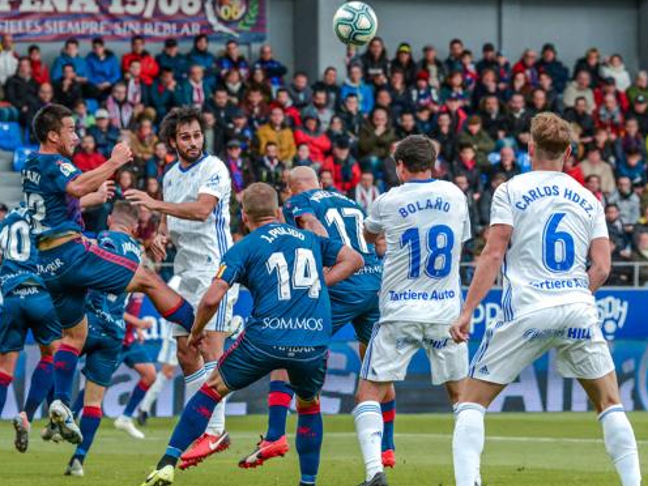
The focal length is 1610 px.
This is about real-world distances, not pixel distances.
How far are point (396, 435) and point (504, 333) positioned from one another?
28.3 ft

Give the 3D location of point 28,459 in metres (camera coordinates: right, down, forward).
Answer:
(-2.77, 2.02, 15.04)

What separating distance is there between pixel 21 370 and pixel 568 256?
41.5 feet

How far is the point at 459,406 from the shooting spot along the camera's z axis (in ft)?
32.2

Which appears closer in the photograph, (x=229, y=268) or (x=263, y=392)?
(x=229, y=268)

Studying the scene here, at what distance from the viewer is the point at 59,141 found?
13.0 m

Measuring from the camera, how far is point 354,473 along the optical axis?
44.0ft

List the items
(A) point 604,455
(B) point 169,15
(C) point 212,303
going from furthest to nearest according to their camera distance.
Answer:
(B) point 169,15 > (A) point 604,455 > (C) point 212,303

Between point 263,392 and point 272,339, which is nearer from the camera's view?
point 272,339

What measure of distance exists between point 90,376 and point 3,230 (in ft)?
4.94

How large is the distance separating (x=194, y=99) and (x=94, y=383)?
14507 millimetres

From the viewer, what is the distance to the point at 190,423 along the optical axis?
10581mm

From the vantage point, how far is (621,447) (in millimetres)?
9618

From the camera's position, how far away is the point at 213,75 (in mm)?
29104

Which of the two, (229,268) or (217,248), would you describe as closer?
(229,268)

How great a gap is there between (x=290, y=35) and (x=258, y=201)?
918 inches

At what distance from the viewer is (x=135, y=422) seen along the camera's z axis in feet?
65.8

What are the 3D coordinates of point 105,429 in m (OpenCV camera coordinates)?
(-2.65, 2.26, 19.53)

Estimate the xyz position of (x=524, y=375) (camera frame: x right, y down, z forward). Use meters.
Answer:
(2.87, 1.90, 23.15)

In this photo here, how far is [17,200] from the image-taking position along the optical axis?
26715 millimetres

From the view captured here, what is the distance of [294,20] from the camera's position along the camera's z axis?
33.7 meters

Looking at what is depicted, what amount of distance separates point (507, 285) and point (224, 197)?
14.9ft

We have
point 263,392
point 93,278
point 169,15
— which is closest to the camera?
point 93,278
